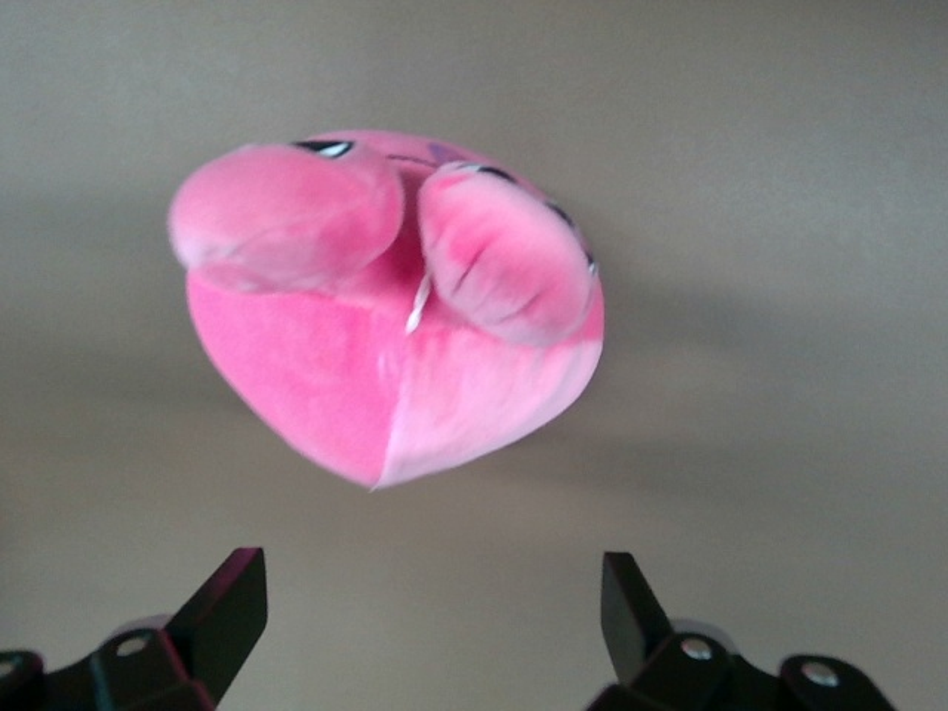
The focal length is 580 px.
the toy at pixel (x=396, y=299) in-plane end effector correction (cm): left: 1.4 and up: 7.6
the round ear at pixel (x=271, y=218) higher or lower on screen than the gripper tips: higher
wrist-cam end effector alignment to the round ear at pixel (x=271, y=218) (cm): left: 3.5 and up: 9.4
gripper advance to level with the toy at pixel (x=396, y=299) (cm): 2.1
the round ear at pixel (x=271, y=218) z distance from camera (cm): 12.5
